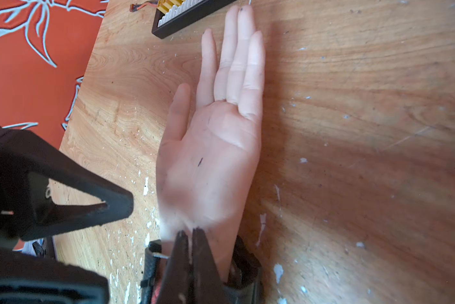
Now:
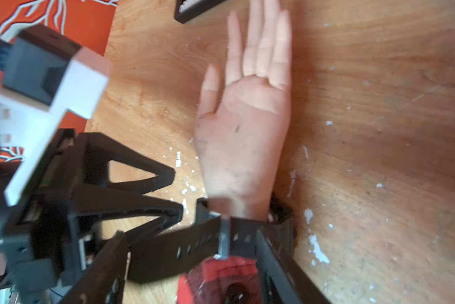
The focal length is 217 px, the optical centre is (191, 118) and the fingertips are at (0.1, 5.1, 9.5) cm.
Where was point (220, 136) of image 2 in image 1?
[181, 168]
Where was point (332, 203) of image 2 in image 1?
[305, 261]
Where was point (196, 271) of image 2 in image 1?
out of view
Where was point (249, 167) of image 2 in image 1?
[207, 211]
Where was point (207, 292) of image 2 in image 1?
out of view
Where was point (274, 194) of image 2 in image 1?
[241, 241]
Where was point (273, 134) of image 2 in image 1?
[238, 173]
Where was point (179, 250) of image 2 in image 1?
out of view
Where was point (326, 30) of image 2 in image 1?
[302, 55]
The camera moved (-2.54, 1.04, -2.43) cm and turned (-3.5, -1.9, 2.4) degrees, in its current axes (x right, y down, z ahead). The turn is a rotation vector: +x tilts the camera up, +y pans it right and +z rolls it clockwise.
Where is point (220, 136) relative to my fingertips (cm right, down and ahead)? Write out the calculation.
In image 1: (181, 168)
Lens distortion: small
With the camera's turn undone = (181, 168) rotated by (3.5, 1.9, -2.4) degrees = (190, 154)
Shift in x = 190 - 220 = -30 px
Pixels from centre = 190 - 191 = -1 px
Depth = (focal length × move right - pixels from centre × move ahead) / shift = (217 × (-2.54) - (-1) × (-2.43)) / (-30) = (-551.18 - 2.43) / (-30) = -553.61 / (-30) = 18.5 cm
Right of the camera = (x - centre x) × depth / focal length = (220 - 191) × 18.5 / 217 = 2.5 cm
Down from the camera = (y - centre y) × depth / focal length = (136 - 118) × 18.5 / 217 = 1.5 cm
Offset = (right, down, depth) - fingertips = (2.5, 1.5, 18.5) - (0.1, 5.1, 9.5) = (2.4, -3.6, 9.0) cm
Is that point where the fingertips would close? no
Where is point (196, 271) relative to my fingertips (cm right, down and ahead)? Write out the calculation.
In image 1: out of view, so can't triangulate
Depth ≈ 14.0 cm
Right of the camera ≈ 0.3 cm
Down from the camera ≈ 9.2 cm
Offset = (right, down, depth) - fingertips = (0.3, 9.2, 14.0) - (0.1, 5.1, 9.5) = (0.2, 4.1, 4.5) cm
Is that point where the fingertips would close? no
